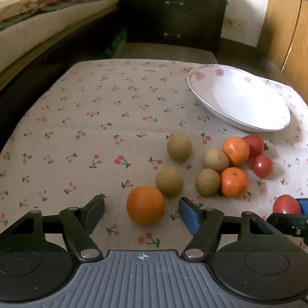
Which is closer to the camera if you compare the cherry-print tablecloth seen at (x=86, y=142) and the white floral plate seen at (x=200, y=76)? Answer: I'd say the cherry-print tablecloth.
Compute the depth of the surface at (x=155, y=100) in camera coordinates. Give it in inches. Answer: I'd say 10.7 inches.
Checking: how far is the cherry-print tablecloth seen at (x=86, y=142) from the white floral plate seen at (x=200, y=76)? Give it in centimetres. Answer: It's about 22.7 centimetres.
